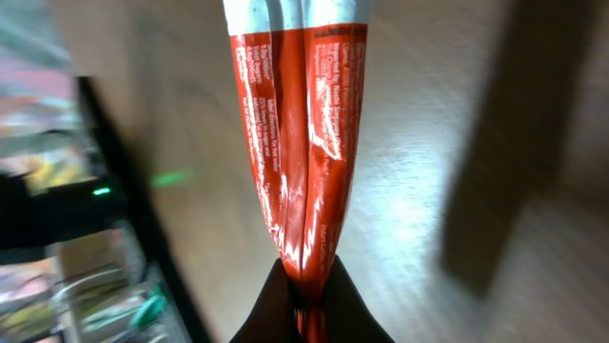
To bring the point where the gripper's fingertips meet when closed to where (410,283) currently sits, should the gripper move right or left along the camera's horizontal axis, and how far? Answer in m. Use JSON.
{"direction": "right", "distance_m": 0.046}

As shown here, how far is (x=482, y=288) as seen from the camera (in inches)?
4.31

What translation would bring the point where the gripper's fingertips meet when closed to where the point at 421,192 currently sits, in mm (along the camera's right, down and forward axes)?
(46, -26, 24)

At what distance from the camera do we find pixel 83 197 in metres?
0.357

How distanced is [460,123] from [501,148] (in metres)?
0.015

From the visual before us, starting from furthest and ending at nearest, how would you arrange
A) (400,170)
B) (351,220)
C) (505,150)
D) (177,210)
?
(177,210) > (351,220) > (400,170) > (505,150)

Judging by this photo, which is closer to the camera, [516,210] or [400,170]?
[516,210]

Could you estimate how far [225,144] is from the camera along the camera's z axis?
20.4 centimetres

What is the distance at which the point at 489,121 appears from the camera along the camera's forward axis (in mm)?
99

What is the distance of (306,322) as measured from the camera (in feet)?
0.238

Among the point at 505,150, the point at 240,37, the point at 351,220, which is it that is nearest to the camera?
the point at 240,37

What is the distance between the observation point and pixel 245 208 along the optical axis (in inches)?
7.97

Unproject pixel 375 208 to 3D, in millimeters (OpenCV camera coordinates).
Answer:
(32, 16, 134)

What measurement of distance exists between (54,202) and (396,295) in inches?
14.86

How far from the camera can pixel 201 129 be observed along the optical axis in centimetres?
22.1

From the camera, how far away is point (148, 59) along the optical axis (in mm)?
262

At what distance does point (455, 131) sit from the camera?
10.6 cm

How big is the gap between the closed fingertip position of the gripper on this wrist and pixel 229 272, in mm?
157

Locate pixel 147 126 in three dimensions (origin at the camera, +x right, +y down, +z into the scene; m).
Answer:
(-0.145, -0.041, 0.290)

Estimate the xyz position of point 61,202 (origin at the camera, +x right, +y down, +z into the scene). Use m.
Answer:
(-0.270, 0.036, 0.343)

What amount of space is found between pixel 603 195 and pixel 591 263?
0.066 ft

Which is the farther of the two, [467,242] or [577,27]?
[467,242]

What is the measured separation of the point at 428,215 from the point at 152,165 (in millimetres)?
269

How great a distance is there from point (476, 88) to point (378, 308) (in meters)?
0.103

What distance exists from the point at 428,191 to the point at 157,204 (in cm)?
27.8

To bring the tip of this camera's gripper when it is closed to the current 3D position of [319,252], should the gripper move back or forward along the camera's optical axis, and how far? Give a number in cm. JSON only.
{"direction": "back", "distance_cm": 2.7}

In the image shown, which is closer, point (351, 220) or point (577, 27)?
point (577, 27)
